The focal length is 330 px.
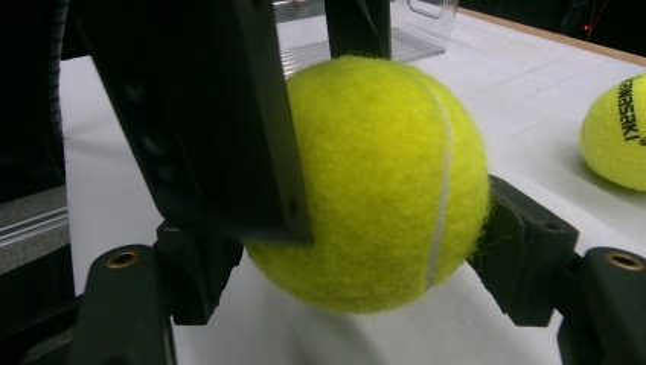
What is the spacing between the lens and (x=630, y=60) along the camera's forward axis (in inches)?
13.87

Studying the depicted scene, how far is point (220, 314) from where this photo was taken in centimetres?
13.6

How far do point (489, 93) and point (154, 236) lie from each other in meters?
0.28

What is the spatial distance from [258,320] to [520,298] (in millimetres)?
98

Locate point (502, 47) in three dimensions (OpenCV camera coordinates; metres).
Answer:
(0.201, -0.151, 0.368)

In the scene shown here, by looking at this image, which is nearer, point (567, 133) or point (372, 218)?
point (372, 218)

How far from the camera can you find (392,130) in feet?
0.18

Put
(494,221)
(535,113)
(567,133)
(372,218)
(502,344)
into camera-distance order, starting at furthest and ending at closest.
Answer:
(535,113) > (567,133) > (502,344) > (494,221) > (372,218)

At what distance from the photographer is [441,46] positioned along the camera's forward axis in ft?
1.16

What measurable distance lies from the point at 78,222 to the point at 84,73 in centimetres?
20.8

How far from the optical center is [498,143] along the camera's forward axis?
22.9cm

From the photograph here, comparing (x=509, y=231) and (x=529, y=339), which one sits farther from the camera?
(x=529, y=339)

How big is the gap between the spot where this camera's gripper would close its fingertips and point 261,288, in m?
0.06

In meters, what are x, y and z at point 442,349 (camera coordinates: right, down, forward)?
(0.046, 0.064, 0.126)

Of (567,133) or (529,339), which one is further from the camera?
(567,133)

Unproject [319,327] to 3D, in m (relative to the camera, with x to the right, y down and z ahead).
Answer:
(-0.001, 0.058, 0.132)

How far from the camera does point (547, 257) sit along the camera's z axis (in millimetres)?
69

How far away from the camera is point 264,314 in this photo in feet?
0.45

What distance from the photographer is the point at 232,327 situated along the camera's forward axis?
0.434 feet

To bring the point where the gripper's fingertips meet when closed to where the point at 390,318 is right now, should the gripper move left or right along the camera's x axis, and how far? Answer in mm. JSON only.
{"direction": "right", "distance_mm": 19}

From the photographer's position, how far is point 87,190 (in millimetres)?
191

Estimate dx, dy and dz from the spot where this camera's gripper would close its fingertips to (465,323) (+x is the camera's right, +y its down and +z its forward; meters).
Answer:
(0.049, 0.051, 0.022)

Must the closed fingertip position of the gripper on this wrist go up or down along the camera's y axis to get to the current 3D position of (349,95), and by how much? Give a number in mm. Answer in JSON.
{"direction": "up", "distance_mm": 22}

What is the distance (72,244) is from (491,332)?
19.6 cm

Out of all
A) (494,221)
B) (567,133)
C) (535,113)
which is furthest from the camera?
(535,113)

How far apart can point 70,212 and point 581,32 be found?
1979 mm

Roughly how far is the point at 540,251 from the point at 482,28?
443mm
